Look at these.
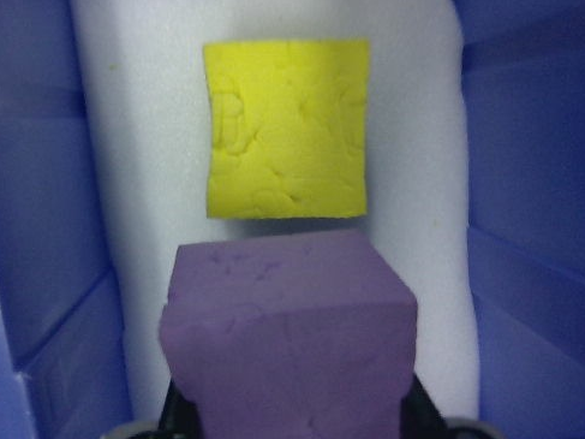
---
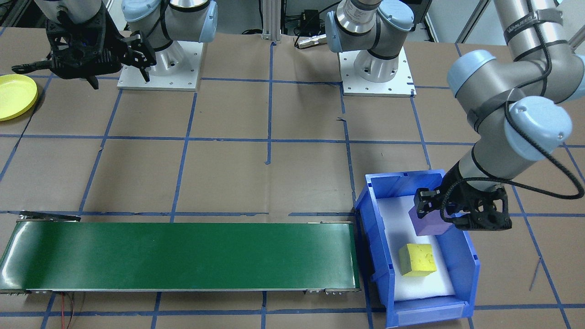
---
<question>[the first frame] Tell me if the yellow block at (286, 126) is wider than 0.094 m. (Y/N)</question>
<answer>N</answer>
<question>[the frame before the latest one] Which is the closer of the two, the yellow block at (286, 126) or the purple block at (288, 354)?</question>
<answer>purple block</answer>
